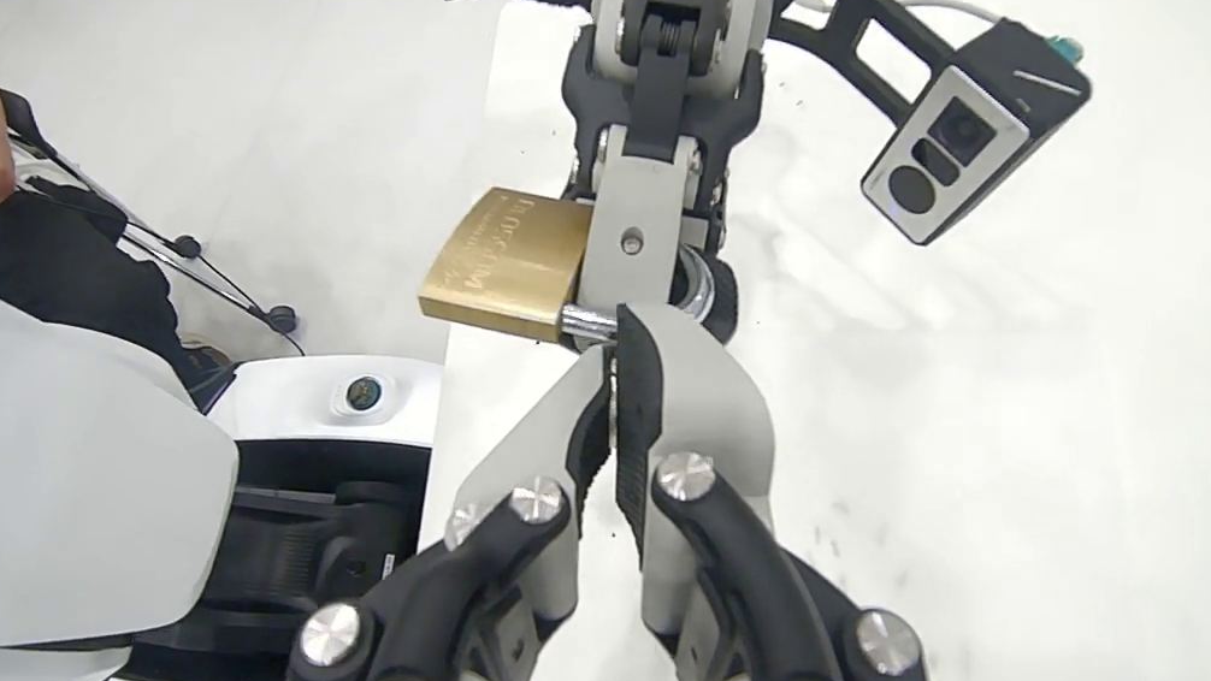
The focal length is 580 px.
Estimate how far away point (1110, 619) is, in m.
0.225
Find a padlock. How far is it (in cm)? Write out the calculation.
Location: (500, 271)
Endpoints: (443, 246), (577, 276)
Size in the image = √((577 − 443)² + (276 − 246)²) = 137 px
True size ≈ 3.5 cm
Depth = focal length × true size / size in the image = 580 × 3.5 / 137 = 14.8 cm
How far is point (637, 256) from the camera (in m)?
0.136
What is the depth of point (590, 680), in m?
0.283
